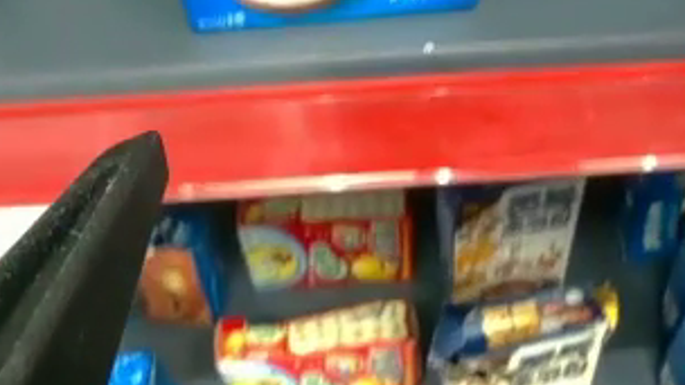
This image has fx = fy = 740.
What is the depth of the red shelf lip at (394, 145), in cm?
27.9
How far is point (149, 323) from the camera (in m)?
0.649
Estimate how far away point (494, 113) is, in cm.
26.7
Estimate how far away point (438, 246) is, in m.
0.667
